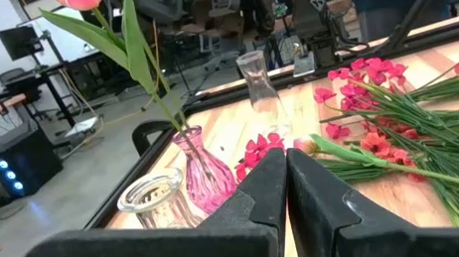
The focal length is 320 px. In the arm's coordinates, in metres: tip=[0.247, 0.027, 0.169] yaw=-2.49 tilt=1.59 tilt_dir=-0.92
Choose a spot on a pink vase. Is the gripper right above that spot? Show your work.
Pink vase: pixel (204, 170)
Where the gripper would land: below the image
Error right in the image ≈ -0.113 m
Error up in the image ≈ 0.248 m
Image right, in the arm's axes = (cos(yaw), sin(yaw)) = (cos(-2.49), sin(-2.49)) = (-0.795, -0.606)
Image up, in the arm's axes = (-sin(yaw), cos(yaw)) = (0.606, -0.795)
Move = error right · image right + error up · image up = -0.113 · (-0.795, -0.606) + 0.248 · (0.606, -0.795) = (0.240, -0.129) m
Goal = tip + move = (0.247, 0.027) + (0.240, -0.129) = (0.487, -0.102) m
Length of the move = √(0.240² + (-0.129)²) = 0.272 m
Lined up (within 0.02 m)? 0.272 ≥ 0.02, so no
